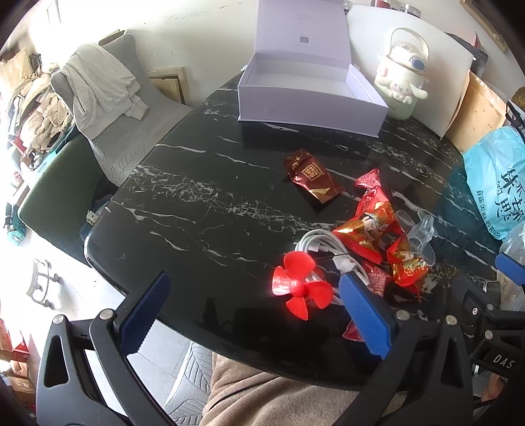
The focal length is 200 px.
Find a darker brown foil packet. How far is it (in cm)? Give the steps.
Position in the image: (305, 169)
Endpoints: (290, 154), (332, 199)
Size in the image = √((332 − 290)² + (199 − 154)²) = 62 px
Physical size ≈ 6.7 cm
Depth = focal length × physical size / size in the image = 200 × 6.7 / 62 = 21.6 cm
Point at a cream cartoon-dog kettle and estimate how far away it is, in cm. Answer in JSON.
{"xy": [400, 80], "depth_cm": 22.4}
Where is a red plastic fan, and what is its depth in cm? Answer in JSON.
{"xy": [288, 280], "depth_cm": 14.3}
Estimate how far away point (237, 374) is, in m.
0.250
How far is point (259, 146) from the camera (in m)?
0.251
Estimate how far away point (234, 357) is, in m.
0.132
